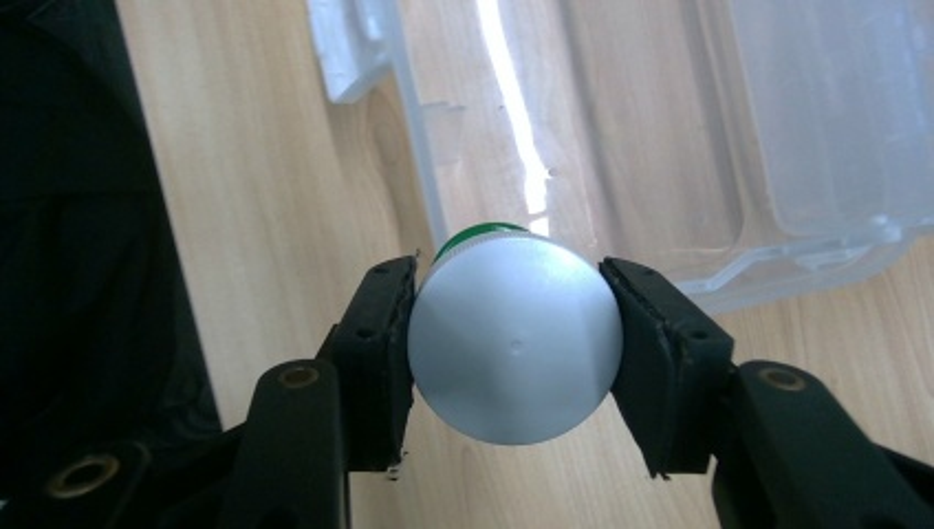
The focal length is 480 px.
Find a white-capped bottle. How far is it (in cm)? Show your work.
Position in the image: (512, 338)
Edges: (419, 296), (611, 385)
Size in the image = sqrt((611 - 419)^2 + (385 - 296)^2) = 212 px
Actual size ≈ 3.9 cm
Distance = focal length * actual size / size in the image = 480 * 3.9 / 212 = 8.8 cm
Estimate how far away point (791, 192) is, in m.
0.285
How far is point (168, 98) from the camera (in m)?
0.273
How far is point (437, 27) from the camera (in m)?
0.277
